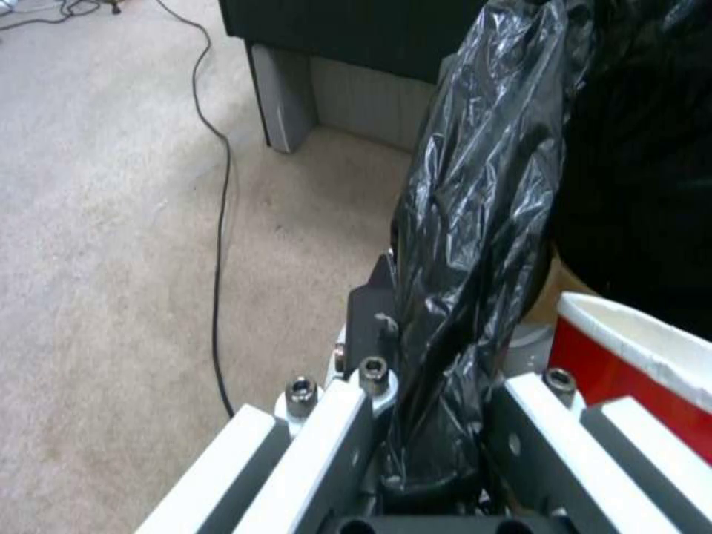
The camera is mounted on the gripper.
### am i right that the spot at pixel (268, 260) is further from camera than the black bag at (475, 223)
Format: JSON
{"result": true}

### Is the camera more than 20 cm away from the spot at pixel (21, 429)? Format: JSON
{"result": true}

